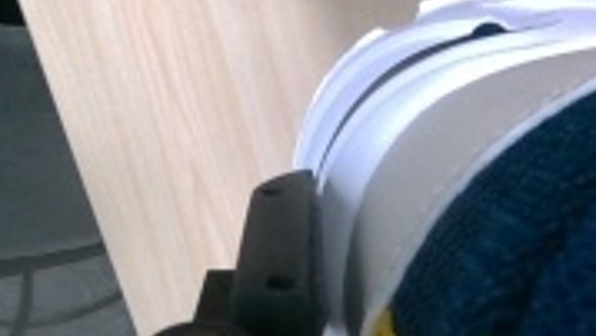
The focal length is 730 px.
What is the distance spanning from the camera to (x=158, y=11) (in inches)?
17.01

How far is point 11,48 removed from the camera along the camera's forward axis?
562 mm

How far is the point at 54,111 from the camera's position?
537 mm

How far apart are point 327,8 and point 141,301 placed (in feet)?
0.719

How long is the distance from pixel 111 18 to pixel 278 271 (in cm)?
37.4

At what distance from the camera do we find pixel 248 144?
0.446 m

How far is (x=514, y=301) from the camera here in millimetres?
67

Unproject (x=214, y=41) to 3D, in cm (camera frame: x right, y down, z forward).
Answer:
(-4.9, -7.5, 43.5)

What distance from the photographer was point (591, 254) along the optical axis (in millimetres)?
65

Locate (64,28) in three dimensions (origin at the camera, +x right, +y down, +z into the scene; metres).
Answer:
(-0.138, -0.083, 0.436)

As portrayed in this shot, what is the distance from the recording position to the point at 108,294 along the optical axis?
4.106ft

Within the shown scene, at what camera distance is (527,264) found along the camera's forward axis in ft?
0.223

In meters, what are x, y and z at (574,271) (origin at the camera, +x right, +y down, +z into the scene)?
(0.025, 0.009, 0.065)

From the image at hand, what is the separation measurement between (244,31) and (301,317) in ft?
1.194

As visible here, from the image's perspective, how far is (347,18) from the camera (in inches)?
16.89
